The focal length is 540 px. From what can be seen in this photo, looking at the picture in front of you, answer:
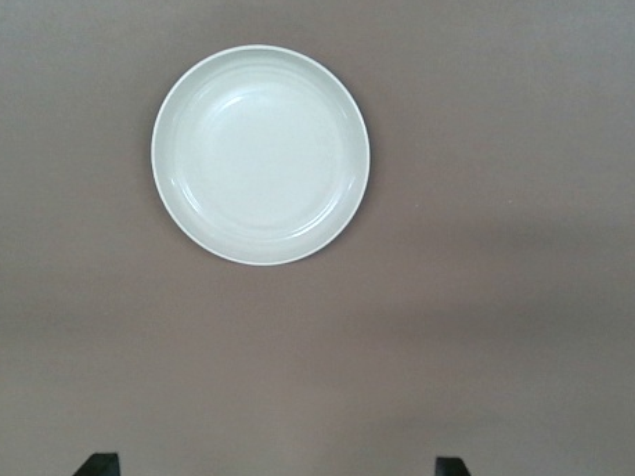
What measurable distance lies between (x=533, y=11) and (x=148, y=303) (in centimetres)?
46.1

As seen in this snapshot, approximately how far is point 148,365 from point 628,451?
0.559 meters

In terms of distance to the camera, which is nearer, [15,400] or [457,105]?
[457,105]

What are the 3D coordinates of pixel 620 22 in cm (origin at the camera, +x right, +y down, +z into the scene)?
(27.3, -19.4, 49.2)

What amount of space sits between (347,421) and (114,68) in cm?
43.2

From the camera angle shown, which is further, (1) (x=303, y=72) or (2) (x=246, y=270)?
(2) (x=246, y=270)

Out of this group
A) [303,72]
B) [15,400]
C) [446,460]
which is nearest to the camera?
[446,460]

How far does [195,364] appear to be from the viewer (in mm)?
570

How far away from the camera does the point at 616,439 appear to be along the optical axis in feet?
1.973

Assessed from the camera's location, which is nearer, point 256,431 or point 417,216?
point 417,216

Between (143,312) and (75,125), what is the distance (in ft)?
0.637

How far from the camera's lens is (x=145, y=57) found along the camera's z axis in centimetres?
49.2

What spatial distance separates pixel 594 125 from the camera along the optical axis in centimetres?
51.5

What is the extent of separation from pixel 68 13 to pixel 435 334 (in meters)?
0.464

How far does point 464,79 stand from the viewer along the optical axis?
50.2cm

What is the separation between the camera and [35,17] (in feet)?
1.577

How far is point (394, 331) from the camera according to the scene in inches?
22.22

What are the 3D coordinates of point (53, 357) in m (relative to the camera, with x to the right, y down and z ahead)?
(-0.284, 0.129, 0.565)

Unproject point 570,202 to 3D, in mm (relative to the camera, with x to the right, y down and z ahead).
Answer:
(251, -35, 533)

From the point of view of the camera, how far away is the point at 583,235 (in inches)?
21.32

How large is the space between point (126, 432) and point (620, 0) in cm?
65.7

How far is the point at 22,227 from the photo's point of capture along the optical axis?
53.0 cm

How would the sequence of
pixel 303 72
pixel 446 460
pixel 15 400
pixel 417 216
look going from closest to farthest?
pixel 446 460
pixel 303 72
pixel 417 216
pixel 15 400
